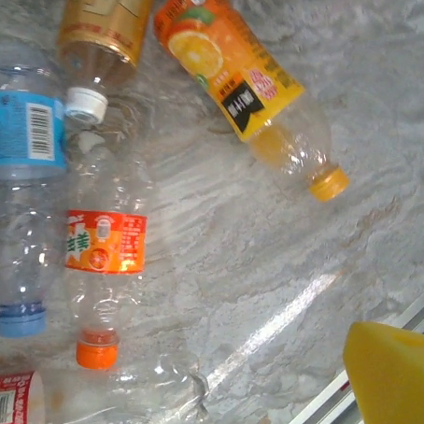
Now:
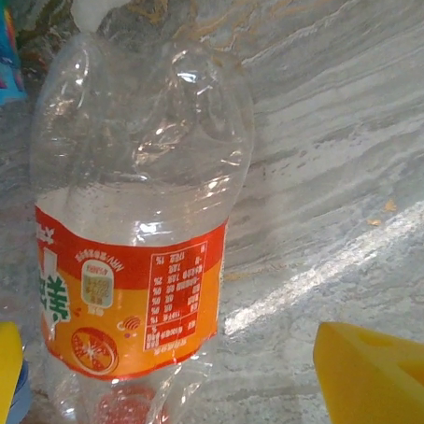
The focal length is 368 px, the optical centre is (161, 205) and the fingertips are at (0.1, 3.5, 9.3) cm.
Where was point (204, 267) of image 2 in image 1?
[140, 230]
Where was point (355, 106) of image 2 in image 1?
[193, 186]
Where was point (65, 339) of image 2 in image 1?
[86, 257]
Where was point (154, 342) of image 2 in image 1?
[122, 257]
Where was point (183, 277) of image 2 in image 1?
[133, 230]
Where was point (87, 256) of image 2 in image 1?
[100, 217]
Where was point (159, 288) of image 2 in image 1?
[125, 231]
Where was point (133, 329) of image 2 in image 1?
[115, 248]
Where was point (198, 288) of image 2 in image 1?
[138, 239]
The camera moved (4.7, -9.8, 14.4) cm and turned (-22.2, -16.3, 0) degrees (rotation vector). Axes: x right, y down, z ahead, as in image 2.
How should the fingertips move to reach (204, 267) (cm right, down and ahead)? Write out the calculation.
Same point in image 1: (140, 230)
Lens distortion: small
With the camera's turn undone = (140, 230) rotated by (22.2, 16.3, 0) degrees = (249, 81)
Disparity in y = 81 − 267 = -186 px
Pixels from centre = 81 − 205 = -124 px
Depth = (focal length × move down − pixels from centre × move ahead) ÷ disparity = (368 × (-9.8) − (-124) × 14.4) ÷ (-186) = (-3606.4 − (-1785.6)) ÷ (-186) = -1820.8 ÷ (-186) = 9.8 cm
Right of the camera = (x − centre x) × depth ÷ focal length = (204 − 161) × 9.8 ÷ 368 = 1.1 cm
Down from the camera = (y − centre y) × depth ÷ focal length = (267 − 205) × 9.8 ÷ 368 = 1.7 cm
From the fingertips = (right, down, depth) − fingertips = (1.1, 1.7, 9.8) − (0.1, 3.5, 9.3) = (1.0, -1.8, 0.5) cm
Between the fingers? maybe
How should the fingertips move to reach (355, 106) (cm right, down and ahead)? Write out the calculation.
Same point in image 1: (193, 186)
Lens distortion: small
With the camera's turn undone = (193, 186) rotated by (22.2, 16.3, 0) degrees = (316, 24)
Disparity in y = 24 − 106 = -82 px
Pixels from centre = 24 − 205 = -181 px
Depth = (focal length × move down − pixels from centre × move ahead) ÷ disparity = (368 × (-9.8) − (-181) × 14.4) ÷ (-82) = (-3606.4 − (-2606.4)) ÷ (-82) = -1000 ÷ (-82) = 12.2 cm
Right of the camera = (x − centre x) × depth ÷ focal length = (355 − 161) × 12.2 ÷ 368 = 6.4 cm
Down from the camera = (y − centre y) × depth ÷ focal length = (106 − 205) × 12.2 ÷ 368 = -3.3 cm
From the fingertips = (right, down, depth) − fingertips = (6.4, -3.3, 12.2) − (0.1, 3.5, 9.3) = (6.3, -6.8, 2.9) cm
Between the fingers? no
